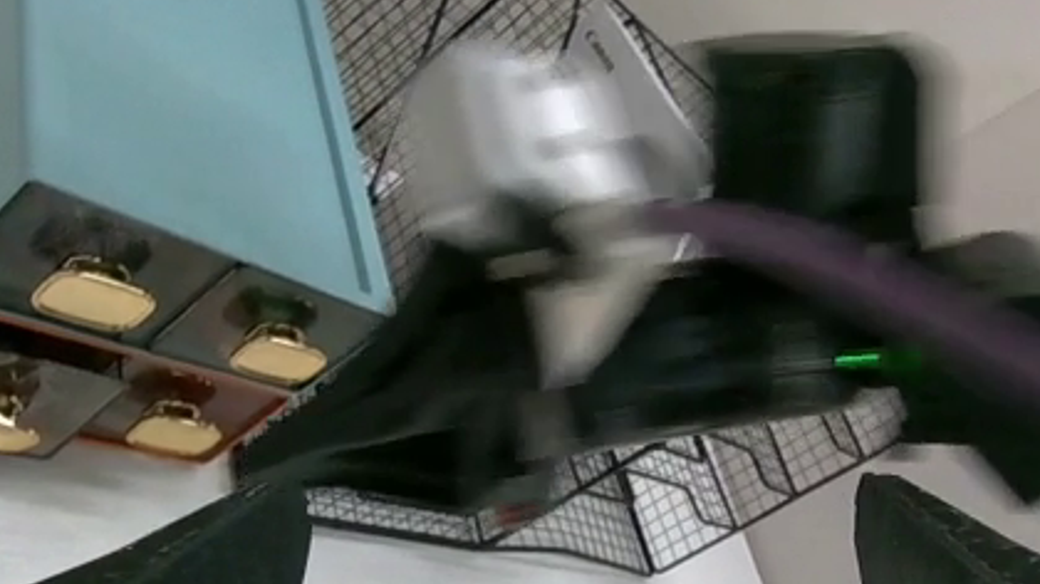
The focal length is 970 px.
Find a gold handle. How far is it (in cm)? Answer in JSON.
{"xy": [172, 426], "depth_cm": 43.5}
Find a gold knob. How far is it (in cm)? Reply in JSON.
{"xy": [90, 290], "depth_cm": 34.2}
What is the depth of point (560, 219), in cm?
21.0
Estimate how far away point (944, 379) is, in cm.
27.3
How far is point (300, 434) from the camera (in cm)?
29.6
